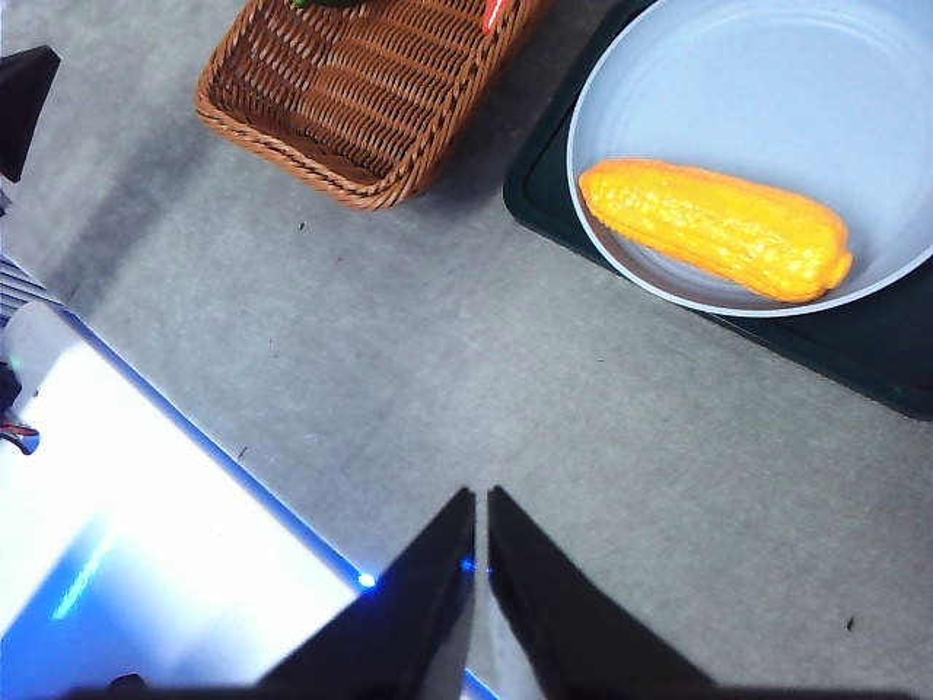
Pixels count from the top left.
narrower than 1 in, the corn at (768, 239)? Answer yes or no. no
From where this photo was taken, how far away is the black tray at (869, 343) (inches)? 12.2 in
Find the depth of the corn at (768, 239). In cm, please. 29.9 cm
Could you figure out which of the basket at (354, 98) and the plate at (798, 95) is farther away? the basket
